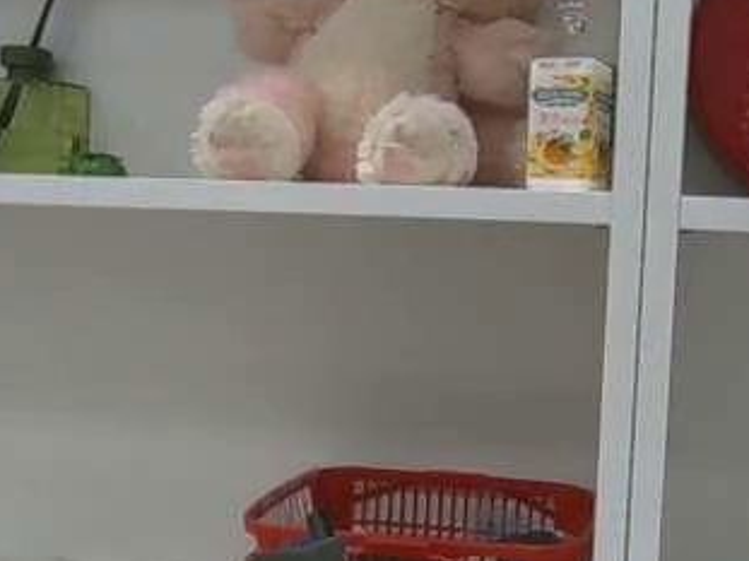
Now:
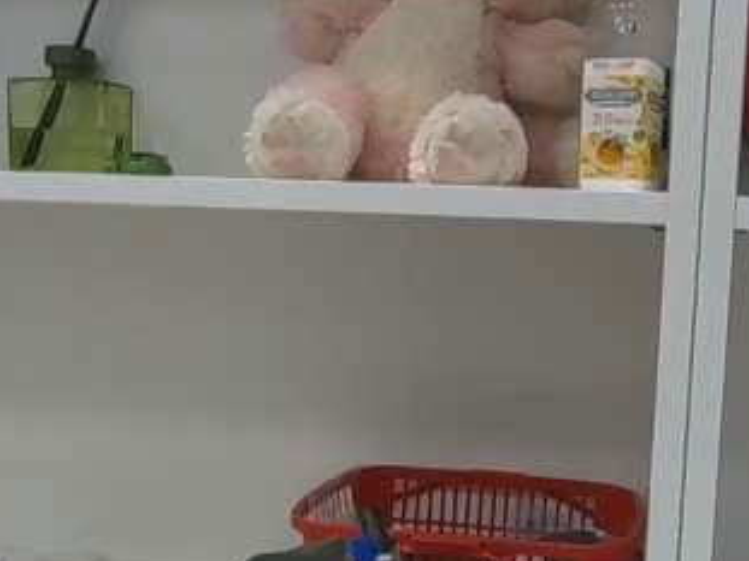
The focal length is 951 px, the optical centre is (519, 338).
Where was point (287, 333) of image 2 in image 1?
[246, 335]
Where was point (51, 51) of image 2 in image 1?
[6, 51]
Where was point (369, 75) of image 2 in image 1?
[322, 76]
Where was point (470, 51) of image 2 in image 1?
[422, 51]
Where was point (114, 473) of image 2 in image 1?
[73, 476]
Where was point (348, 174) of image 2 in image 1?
[297, 175]
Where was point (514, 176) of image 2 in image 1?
[463, 177]
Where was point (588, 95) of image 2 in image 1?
[535, 94]
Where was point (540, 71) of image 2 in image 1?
[494, 70]
